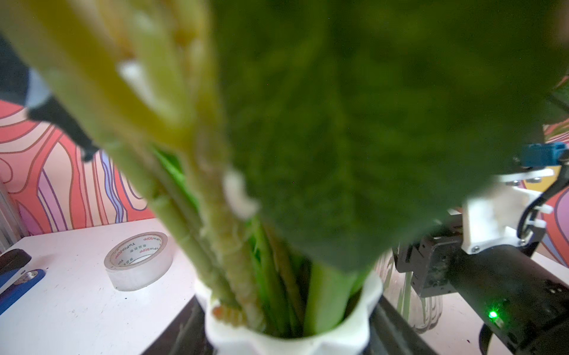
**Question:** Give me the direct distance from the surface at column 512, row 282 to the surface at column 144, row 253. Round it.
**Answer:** Around 53 cm.

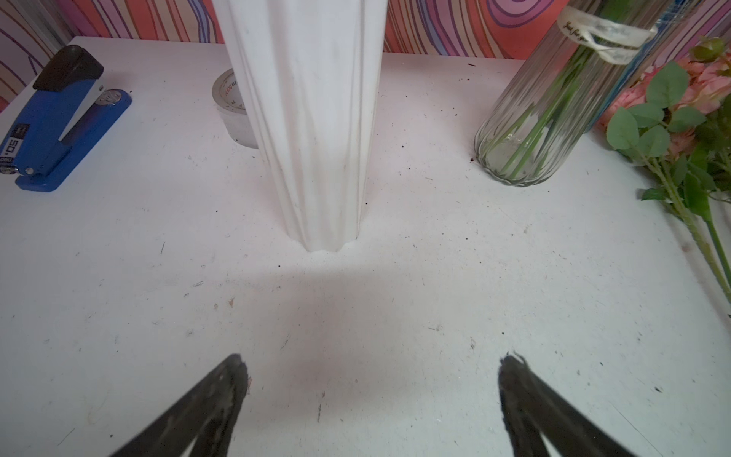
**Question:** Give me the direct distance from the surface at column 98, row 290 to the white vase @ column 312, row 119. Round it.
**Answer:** Around 24 cm.

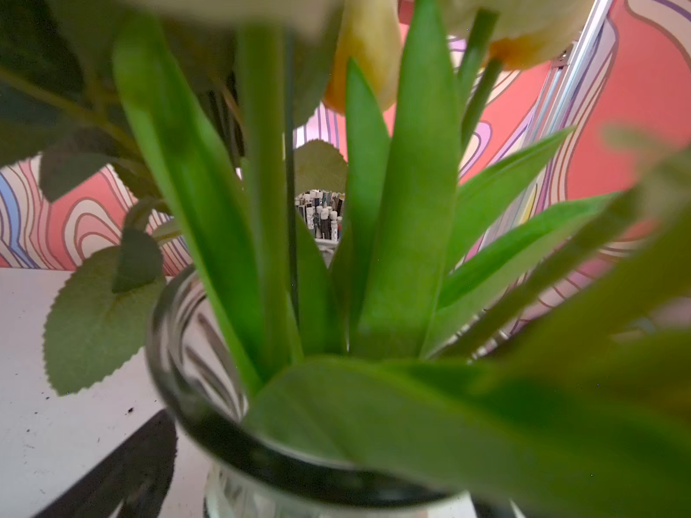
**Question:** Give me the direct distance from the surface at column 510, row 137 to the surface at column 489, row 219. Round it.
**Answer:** Around 59 cm.

